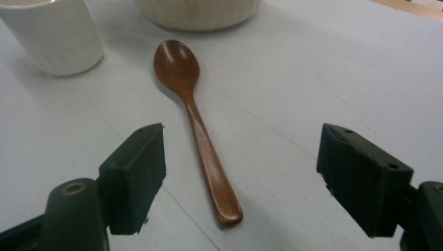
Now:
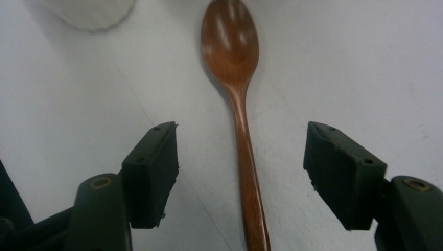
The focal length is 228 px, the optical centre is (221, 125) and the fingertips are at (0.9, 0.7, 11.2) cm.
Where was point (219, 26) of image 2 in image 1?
[166, 52]
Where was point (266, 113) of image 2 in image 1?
[214, 107]
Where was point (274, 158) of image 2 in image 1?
[228, 137]
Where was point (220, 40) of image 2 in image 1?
[168, 60]
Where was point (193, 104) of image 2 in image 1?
[151, 111]
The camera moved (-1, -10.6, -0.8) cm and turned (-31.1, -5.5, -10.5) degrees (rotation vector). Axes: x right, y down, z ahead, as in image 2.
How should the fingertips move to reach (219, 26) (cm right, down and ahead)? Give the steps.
Match in image 1: (166, 52)
Lens distortion: small
With the camera's turn undone = (166, 52) rotated by (31.1, 5.5, 10.5) degrees = (205, -144)
Parallax in y = -144 - 26 = -170 px
Pixels from centre = -144 - 125 = -269 px
Depth = (focal length × move down - pixels from centre × move ahead) / parallax = (228 × (-10.6) - (-269) × (-0.8)) / (-170) = (-2416.8 - 215.2) / (-170) = -2632 / (-170) = 15.5 cm
Right of the camera = (x - centre x) × depth / focal length = (219 - 221) × 15.5 / 228 = -0.1 cm
Down from the camera = (y - centre y) × depth / focal length = (26 - 125) × 15.5 / 228 = -6.7 cm
Offset = (right, down, depth) - fingertips = (-0.1, -6.7, 15.5) - (0.9, 0.7, 11.2) = (-1.0, -7.4, 4.3) cm
Would the fingertips close on that exact spot? no
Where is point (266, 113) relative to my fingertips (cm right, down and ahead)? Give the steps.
Match in image 1: (214, 107)
Lens distortion: small
With the camera's turn undone = (214, 107) rotated by (31.1, 5.5, 10.5) degrees = (255, -37)
Parallax in y = -37 - 113 = -150 px
Pixels from centre = -37 - 125 = -162 px
Depth = (focal length × move down - pixels from centre × move ahead) / parallax = (228 × (-10.6) - (-162) × (-0.8)) / (-150) = (-2416.8 - 129.6) / (-150) = -2546.4 / (-150) = 17.0 cm
Right of the camera = (x - centre x) × depth / focal length = (266 - 221) × 17.0 / 228 = 3.4 cm
Down from the camera = (y - centre y) × depth / focal length = (113 - 125) × 17.0 / 228 = -0.9 cm
Offset = (right, down, depth) - fingertips = (3.4, -0.9, 17.0) - (0.9, 0.7, 11.2) = (2.5, -1.6, 5.8) cm
Would the fingertips close on that exact spot? no
